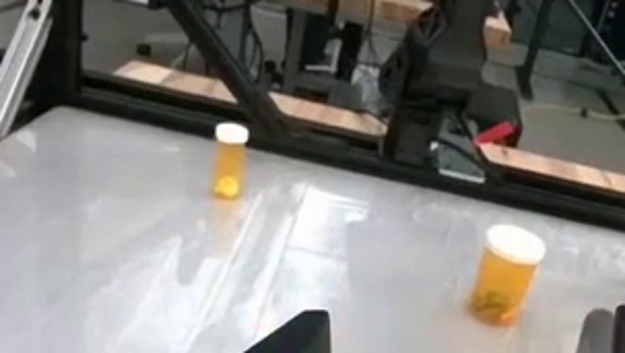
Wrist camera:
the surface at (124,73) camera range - 0.829 m
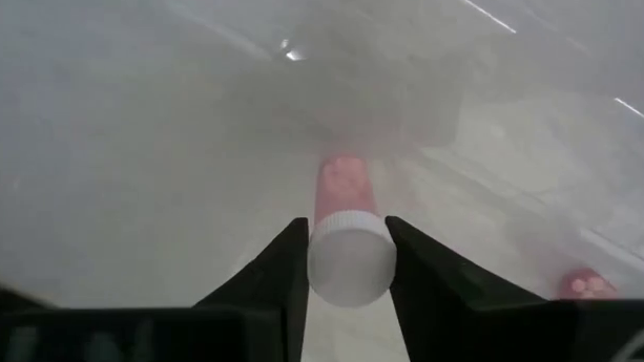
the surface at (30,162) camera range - 0.160 m
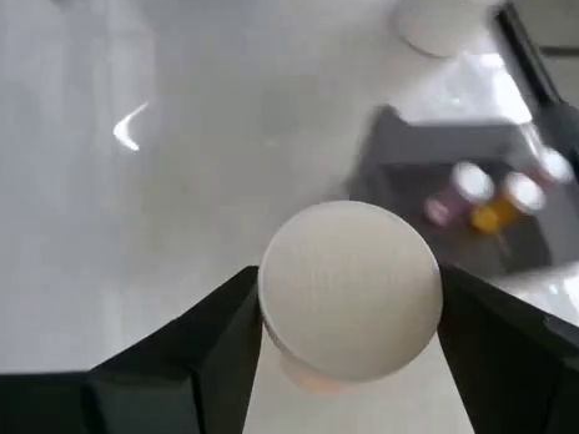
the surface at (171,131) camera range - 0.340 m
